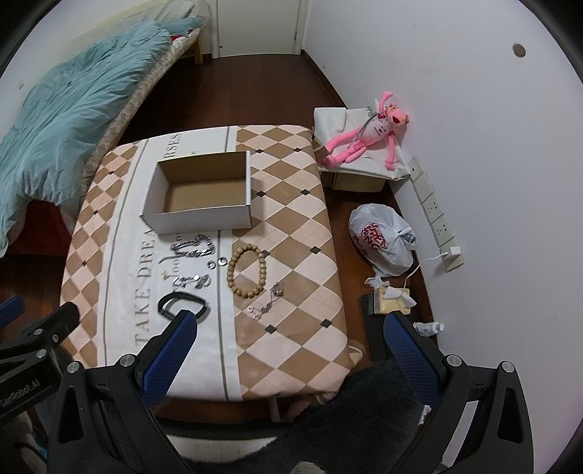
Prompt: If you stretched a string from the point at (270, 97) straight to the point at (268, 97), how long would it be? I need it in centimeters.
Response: 1.9 centimeters.

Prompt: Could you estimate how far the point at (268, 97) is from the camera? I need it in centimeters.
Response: 130.5 centimeters.

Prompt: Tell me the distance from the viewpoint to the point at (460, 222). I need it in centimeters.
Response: 55.1 centimeters.

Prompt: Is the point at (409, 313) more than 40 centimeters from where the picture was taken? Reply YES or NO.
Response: YES.

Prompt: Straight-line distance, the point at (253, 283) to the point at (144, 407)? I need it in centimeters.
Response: 30.0 centimeters.

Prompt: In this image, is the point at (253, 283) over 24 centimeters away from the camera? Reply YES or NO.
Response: YES.

